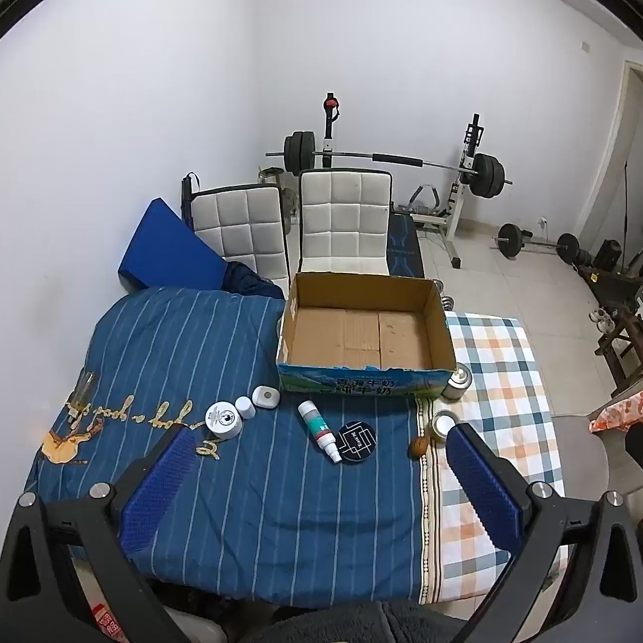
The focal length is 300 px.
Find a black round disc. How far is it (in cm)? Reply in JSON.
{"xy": [356, 441], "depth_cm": 53.6}
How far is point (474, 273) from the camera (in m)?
2.010
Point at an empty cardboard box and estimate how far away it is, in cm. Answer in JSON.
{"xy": [439, 332], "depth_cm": 62.8}
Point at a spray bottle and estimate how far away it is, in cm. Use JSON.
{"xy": [321, 432], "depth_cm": 54.9}
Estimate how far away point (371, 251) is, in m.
1.375
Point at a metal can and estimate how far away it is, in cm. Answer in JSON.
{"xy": [458, 381], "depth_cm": 58.9}
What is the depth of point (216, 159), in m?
1.240
